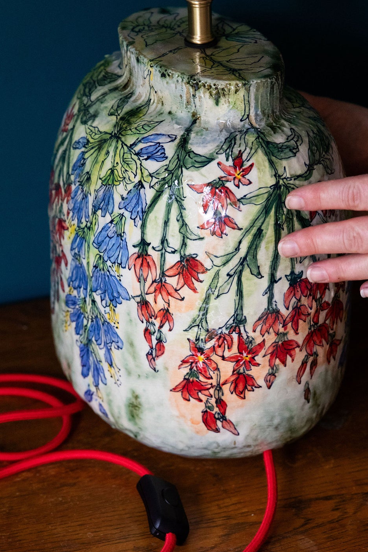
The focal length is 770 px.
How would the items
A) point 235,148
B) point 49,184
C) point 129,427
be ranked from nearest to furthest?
point 235,148, point 129,427, point 49,184

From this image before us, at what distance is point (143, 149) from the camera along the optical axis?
1.92 feet

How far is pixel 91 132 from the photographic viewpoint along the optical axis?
633 mm

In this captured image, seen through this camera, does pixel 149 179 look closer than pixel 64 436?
Yes

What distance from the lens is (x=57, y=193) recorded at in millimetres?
670

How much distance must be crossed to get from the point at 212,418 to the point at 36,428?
22 cm

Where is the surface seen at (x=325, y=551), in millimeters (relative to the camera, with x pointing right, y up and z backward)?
(115, -225, -618)

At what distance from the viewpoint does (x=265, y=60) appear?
1.96 feet

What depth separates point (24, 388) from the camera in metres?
0.80

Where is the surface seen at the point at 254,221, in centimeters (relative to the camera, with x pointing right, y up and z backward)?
(5, 4, -56)

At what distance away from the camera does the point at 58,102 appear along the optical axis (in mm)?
865

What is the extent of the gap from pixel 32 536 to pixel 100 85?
387mm

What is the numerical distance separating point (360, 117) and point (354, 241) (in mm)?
298

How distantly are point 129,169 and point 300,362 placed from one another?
8.1 inches

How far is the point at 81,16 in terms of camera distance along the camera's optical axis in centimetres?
83

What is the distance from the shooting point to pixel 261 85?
573 mm

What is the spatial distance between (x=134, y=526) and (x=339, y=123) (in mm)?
464

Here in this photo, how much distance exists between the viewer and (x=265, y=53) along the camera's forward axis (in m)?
0.61

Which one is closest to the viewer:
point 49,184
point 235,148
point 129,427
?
point 235,148

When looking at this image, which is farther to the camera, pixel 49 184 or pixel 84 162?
pixel 49 184

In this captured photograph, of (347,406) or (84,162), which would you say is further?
(347,406)

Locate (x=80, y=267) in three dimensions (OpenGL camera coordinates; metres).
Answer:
(-0.09, 0.01, -0.64)

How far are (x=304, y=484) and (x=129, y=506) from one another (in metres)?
0.16
